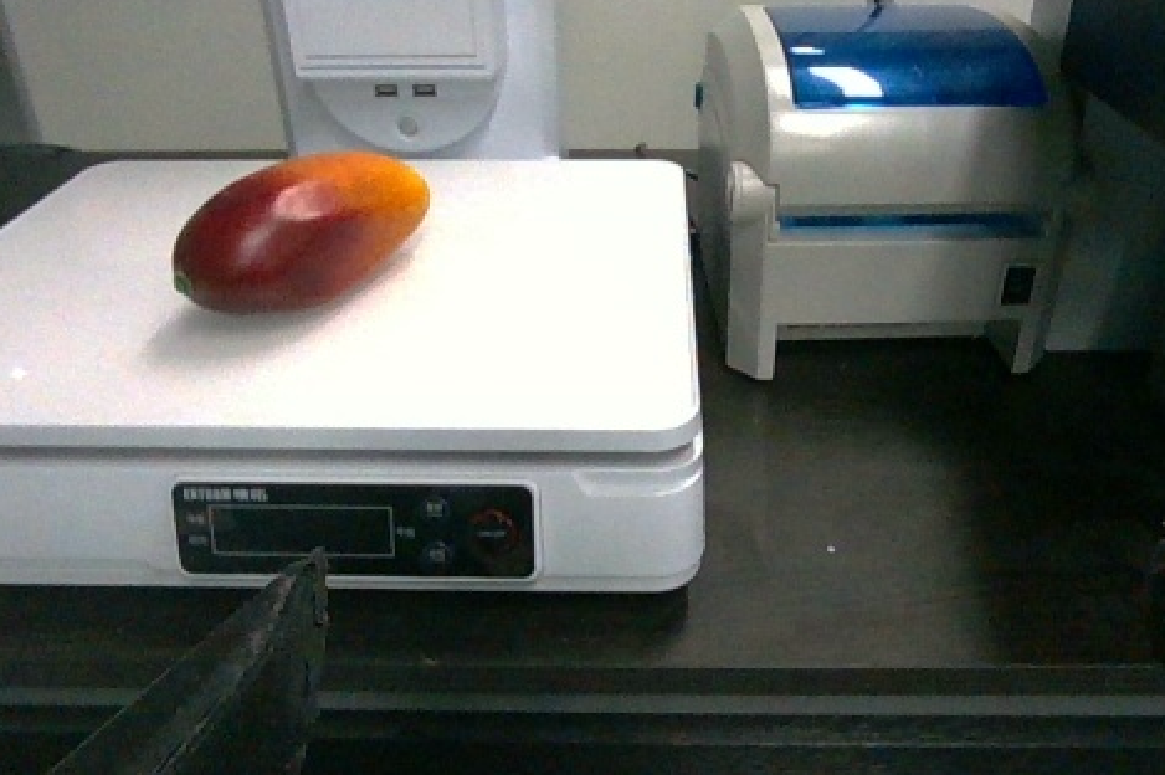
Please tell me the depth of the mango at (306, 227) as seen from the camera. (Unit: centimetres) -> 39.6
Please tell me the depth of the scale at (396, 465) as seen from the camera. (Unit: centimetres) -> 35.9
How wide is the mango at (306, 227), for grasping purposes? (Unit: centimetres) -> 6.0
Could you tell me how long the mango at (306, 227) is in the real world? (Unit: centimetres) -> 10.8
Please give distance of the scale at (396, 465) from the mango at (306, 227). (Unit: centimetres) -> 10.7
